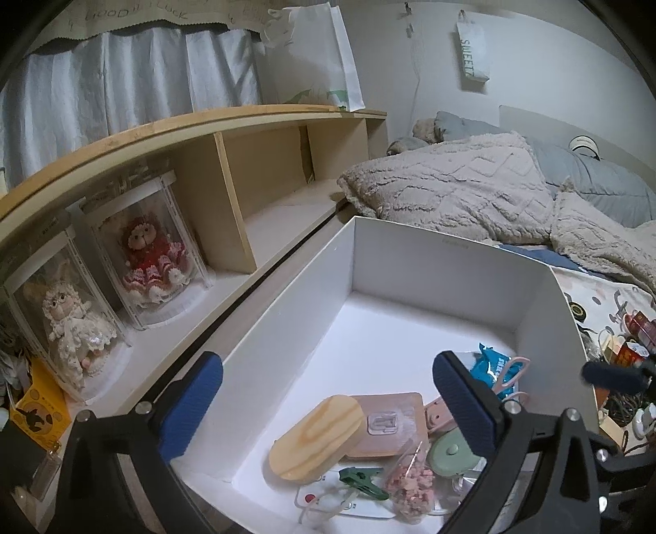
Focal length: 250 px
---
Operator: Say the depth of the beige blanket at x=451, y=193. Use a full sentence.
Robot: The scene depth at the beige blanket at x=451, y=193 is 18.5 inches.
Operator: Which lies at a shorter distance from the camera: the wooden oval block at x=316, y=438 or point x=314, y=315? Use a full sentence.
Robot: Of the wooden oval block at x=316, y=438 and point x=314, y=315, the camera is closer to the wooden oval block at x=316, y=438.
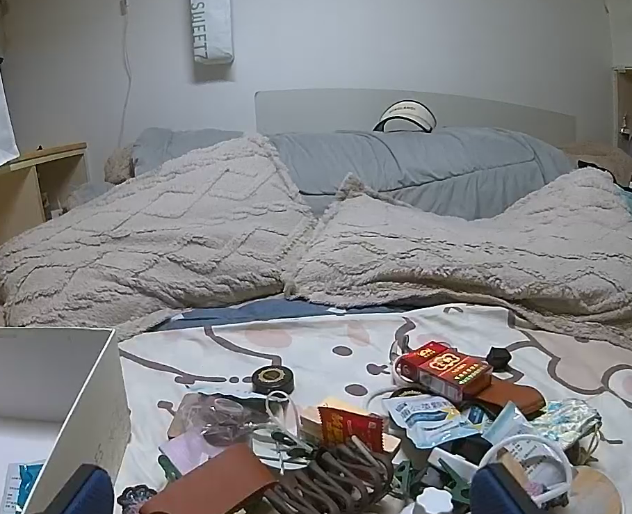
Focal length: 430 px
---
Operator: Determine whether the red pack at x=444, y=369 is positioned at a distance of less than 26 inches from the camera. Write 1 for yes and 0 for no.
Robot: 1
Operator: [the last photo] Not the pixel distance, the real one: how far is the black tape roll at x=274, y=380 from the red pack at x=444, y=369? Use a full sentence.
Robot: The distance of the black tape roll at x=274, y=380 from the red pack at x=444, y=369 is about 7.4 inches.
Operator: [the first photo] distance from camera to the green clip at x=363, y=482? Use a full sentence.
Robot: The scene depth at the green clip at x=363, y=482 is 5.5 inches.
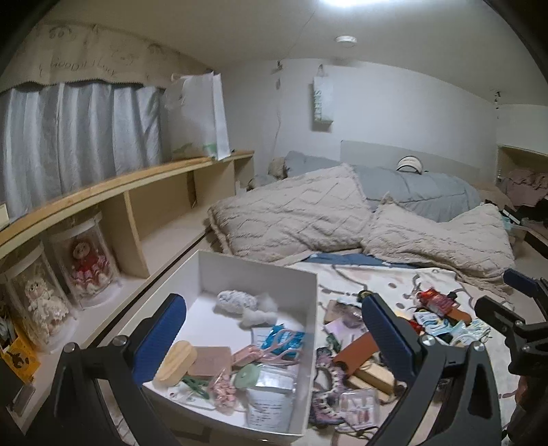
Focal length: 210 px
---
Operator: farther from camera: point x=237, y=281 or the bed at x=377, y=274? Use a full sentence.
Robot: Between point x=237, y=281 and the bed at x=377, y=274, the one lying at greater depth is the bed at x=377, y=274.
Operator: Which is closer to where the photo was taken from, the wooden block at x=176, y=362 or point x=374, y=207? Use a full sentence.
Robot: Checking the wooden block at x=176, y=362 against point x=374, y=207, the one with less depth is the wooden block at x=176, y=362.
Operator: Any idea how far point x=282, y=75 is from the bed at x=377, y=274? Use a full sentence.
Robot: The estimated distance from the bed at x=377, y=274 to point x=282, y=75 is 48.9 inches.
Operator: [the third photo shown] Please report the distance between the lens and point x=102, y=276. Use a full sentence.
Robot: Point x=102, y=276 appears at a camera distance of 15.9 inches.
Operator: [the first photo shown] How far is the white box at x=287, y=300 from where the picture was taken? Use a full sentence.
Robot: The range from the camera to the white box at x=287, y=300 is 7.7 inches.
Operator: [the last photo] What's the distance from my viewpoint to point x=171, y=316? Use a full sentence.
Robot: Along the camera's viewing axis, point x=171, y=316 is 3.6 inches out.
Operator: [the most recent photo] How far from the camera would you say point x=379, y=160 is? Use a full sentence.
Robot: Seen from the camera, point x=379, y=160 lies at a depth of 44.6 inches.
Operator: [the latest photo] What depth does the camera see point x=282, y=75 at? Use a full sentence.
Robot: The estimated depth of point x=282, y=75 from the camera is 41.2 inches.
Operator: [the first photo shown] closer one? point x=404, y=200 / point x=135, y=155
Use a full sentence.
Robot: Comparing point x=404, y=200 with point x=135, y=155, the nearer to the camera is point x=135, y=155.
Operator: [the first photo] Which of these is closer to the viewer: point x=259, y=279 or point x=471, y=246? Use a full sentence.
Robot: Checking point x=259, y=279 against point x=471, y=246, the one with less depth is point x=471, y=246.
